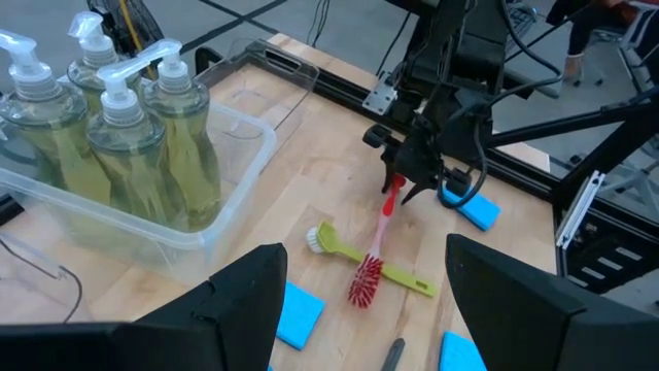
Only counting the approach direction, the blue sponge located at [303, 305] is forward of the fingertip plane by 23.9 centimetres.
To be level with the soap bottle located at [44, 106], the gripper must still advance 18.7 centimetres.
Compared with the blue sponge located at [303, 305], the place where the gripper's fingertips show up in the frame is higher.
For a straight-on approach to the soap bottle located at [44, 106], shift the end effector 25.3 centimetres to the left and 2.6 centimetres up.
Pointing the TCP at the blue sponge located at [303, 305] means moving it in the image down.
